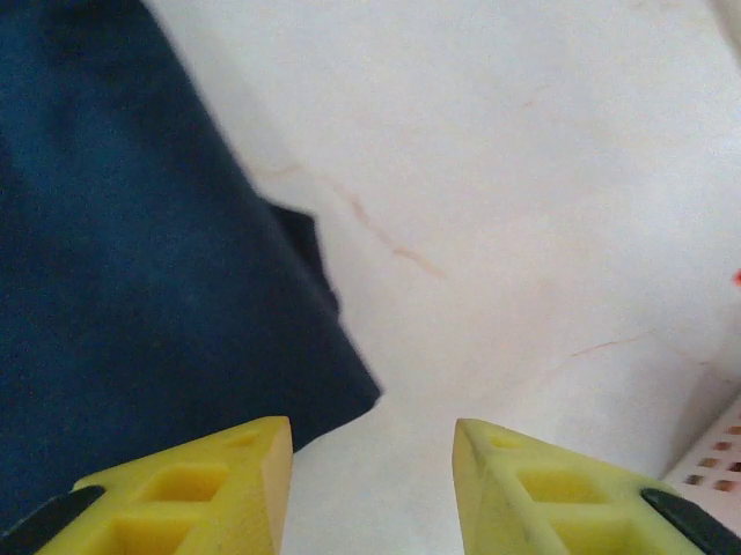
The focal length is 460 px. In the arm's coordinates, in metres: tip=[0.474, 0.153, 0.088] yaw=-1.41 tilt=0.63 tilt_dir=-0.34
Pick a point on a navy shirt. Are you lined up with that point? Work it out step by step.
Navy shirt: at (117, 266)
Going straight down, the gripper lands at: (319, 395)
Gap right in the picture ≈ -0.060 m
Gap up in the picture ≈ 0.039 m
Picture right, in the arm's axes = (cos(yaw), sin(yaw)) = (cos(-1.41), sin(-1.41)) = (0.160, -0.987)
Picture up, in the arm's axes = (-sin(yaw), cos(yaw)) = (0.987, 0.160)
Move = gap right * picture right + gap up * picture up = -0.060 * (0.160, -0.987) + 0.039 * (0.987, 0.160) = (0.029, 0.065) m
New position = tip + move = (0.474, 0.153) + (0.029, 0.065) = (0.503, 0.218) m
Distance to move = sqrt(0.029^2 + 0.065^2) = 0.071 m
Lined up (within 0.02 m)? 0.071 >= 0.02, so no
